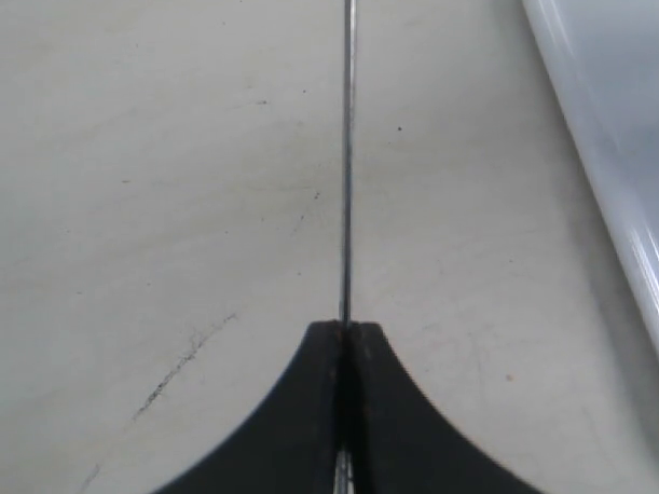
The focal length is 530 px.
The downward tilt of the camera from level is 74 degrees.
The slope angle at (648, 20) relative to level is 1 degree.
